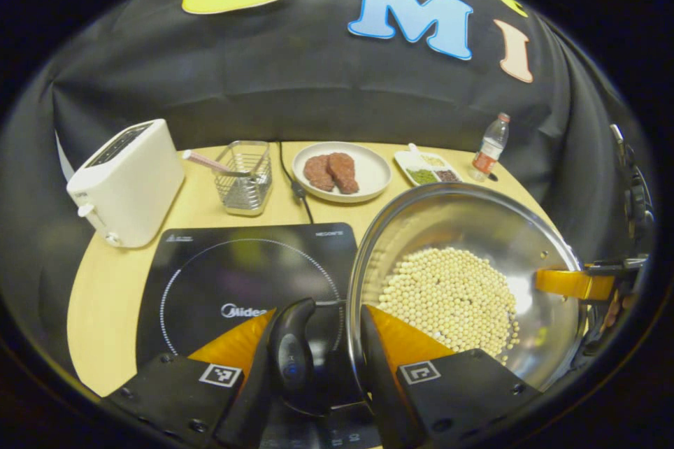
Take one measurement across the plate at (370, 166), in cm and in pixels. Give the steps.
Physical span ≈ 21.3 cm
Edge pixels: (292, 165), (390, 178)
Span in pixels = √((390 - 292)² + (178 - 165)²) = 99 px
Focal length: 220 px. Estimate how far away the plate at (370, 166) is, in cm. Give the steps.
Depth = focal length · physical span / span in pixels = 220 · 21.3 / 99 = 47.3 cm
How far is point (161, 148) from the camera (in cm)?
32.7
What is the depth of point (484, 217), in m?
0.214
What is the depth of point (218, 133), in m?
0.528
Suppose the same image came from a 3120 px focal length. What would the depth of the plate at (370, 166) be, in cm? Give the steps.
Depth = focal length · physical span / span in pixels = 3120 · 21.3 / 99 = 671.3 cm
